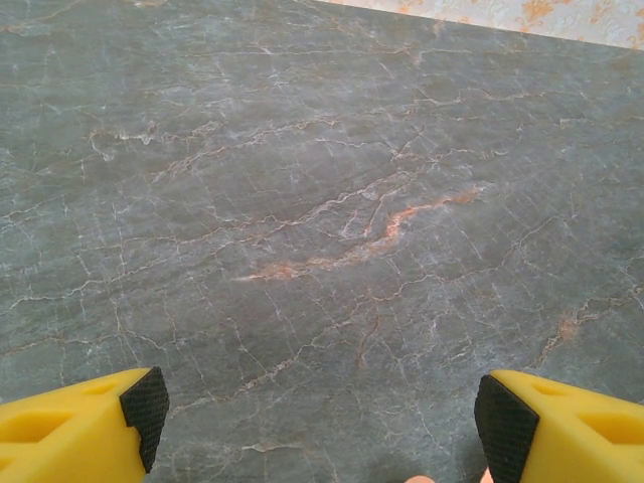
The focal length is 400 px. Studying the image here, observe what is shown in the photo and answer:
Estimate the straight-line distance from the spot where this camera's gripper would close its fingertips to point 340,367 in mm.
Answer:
97

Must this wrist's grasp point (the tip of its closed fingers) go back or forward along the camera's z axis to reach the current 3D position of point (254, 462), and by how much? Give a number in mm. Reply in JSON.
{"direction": "forward", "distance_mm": 65}

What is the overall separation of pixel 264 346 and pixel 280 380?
0.058 ft

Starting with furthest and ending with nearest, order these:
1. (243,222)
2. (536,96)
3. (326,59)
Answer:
(536,96) > (326,59) > (243,222)

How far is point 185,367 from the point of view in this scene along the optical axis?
6.88 inches

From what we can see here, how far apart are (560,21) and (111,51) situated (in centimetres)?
45.6

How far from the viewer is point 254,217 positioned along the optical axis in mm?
227

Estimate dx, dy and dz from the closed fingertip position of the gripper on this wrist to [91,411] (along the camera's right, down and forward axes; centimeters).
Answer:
(-4.1, -0.5, -2.4)

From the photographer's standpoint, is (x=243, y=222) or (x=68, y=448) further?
(x=243, y=222)

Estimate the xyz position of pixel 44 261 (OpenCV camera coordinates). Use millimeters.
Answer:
(-132, 9, 191)

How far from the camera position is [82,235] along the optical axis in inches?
7.95

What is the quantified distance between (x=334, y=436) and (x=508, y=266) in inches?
5.79

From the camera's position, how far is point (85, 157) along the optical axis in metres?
0.23

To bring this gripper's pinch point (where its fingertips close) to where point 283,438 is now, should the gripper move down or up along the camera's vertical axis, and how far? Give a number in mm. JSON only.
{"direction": "down", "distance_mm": 48}

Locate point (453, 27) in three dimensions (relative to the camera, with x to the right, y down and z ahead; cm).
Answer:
(14.2, -22.3, 40.8)

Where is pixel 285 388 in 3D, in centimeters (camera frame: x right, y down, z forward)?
(-1.4, 6.6, 17.7)

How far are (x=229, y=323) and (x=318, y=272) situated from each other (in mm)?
54

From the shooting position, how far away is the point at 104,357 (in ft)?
0.56

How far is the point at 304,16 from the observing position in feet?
1.21

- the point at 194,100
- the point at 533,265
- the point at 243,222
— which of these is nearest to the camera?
the point at 243,222

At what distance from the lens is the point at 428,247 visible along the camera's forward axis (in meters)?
0.24

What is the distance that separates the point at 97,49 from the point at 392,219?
0.816ft

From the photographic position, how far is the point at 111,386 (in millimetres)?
80

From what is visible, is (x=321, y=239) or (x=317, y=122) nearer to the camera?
(x=321, y=239)

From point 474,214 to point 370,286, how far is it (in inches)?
3.79

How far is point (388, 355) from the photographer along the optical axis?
0.19 m

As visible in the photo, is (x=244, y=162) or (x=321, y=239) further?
(x=244, y=162)
